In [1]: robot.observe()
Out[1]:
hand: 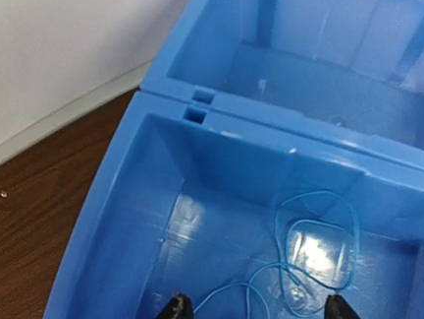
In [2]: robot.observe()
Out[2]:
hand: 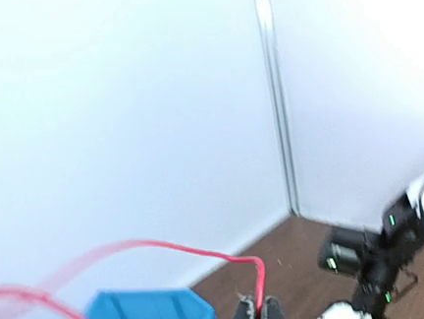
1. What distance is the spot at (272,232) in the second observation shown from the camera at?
94.3 centimetres.
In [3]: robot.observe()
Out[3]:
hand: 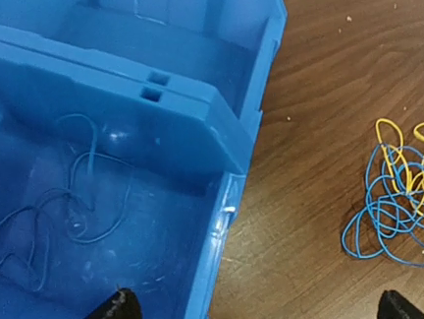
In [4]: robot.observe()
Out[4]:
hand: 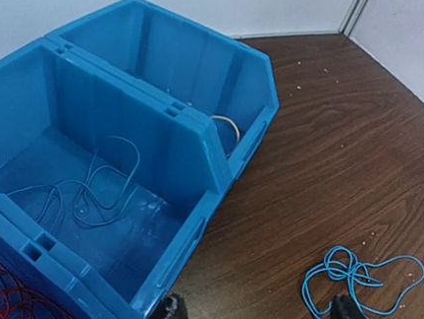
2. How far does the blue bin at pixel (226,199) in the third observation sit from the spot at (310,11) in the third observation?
My estimate is 27.7 centimetres.
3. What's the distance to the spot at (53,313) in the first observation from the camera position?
Somewhere near 13.6 centimetres.
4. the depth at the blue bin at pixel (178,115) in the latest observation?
Looks like 26.7 centimetres.
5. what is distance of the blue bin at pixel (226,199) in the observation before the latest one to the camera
Close to 21.3 centimetres.
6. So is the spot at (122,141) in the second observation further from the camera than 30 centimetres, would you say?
Yes.
